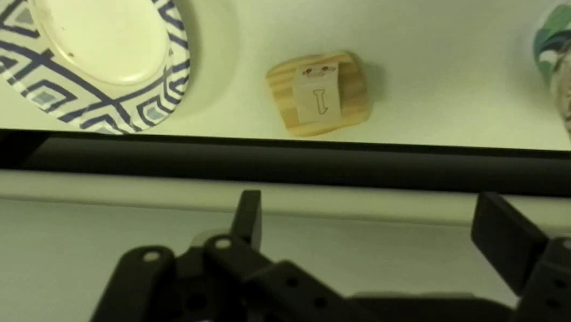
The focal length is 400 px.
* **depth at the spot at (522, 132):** 0.30 m
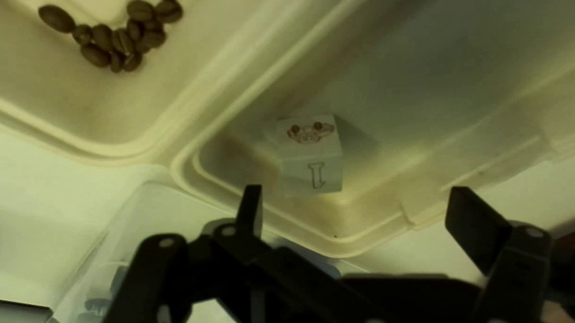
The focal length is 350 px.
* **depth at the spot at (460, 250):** 0.30 m
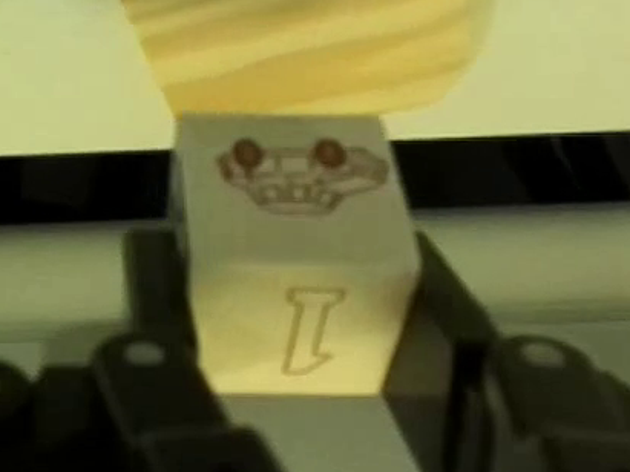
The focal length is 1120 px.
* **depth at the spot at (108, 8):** 0.24 m
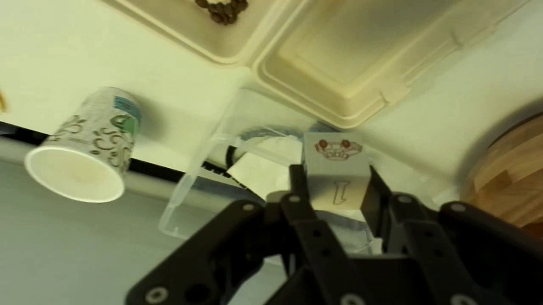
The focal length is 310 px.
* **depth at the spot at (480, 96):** 0.36 m
